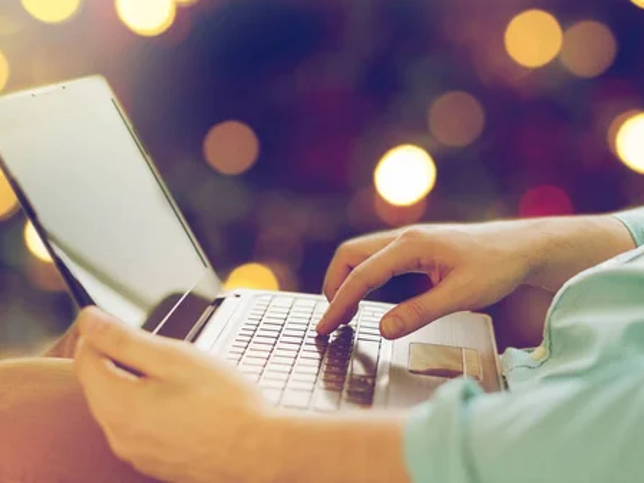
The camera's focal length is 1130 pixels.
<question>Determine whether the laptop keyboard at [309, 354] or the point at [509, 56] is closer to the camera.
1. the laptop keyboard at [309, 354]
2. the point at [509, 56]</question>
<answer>1.</answer>
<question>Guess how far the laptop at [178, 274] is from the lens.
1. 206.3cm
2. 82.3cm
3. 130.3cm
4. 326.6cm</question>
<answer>2.</answer>
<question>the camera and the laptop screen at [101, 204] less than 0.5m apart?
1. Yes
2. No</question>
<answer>2.</answer>
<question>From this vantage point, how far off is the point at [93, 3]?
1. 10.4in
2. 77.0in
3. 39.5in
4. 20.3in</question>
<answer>3.</answer>
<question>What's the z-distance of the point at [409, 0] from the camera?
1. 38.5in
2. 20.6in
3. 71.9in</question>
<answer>1.</answer>
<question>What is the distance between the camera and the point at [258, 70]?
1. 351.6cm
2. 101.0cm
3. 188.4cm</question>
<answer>2.</answer>
